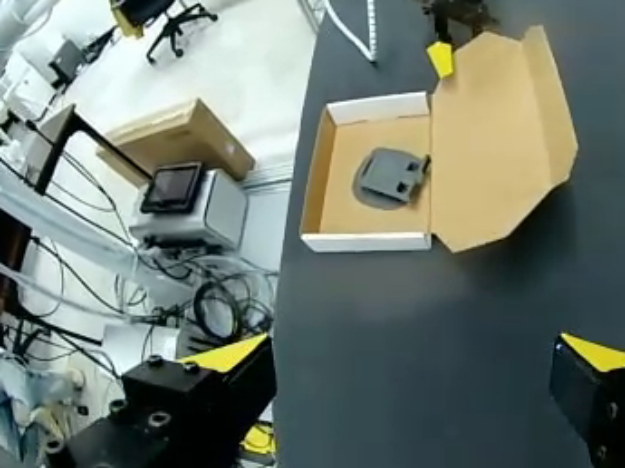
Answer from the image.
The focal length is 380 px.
**Can you measure the surface at (113, 296) to the tray at (314, 184) (cm)? Number only.**
161.8

**camera to the tray at (314, 184) distance pls
I need it in cm. Number only.**
48.4

**I'd like to know the distance between the surface at (343, 140) and the surface at (96, 191). I need it in cm. Number only.**
235.7

**Give the depth of the surface at (468, 370) relative to the camera. I need it in cm. Number only.**
33.8

**In this photo, does the surface at (96, 191) lie less than 100 cm from the point the shot was taken from?**
No

**Give the depth of the surface at (457, 184) relative to the camera. I need it in cm. Number only.**
37.1

**How far does the camera sit from the surface at (343, 140) (cm)? Number only.**
52.1

**How far does the surface at (288, 49) sit from the surface at (457, 184) (cm)? Number only.**
190.7

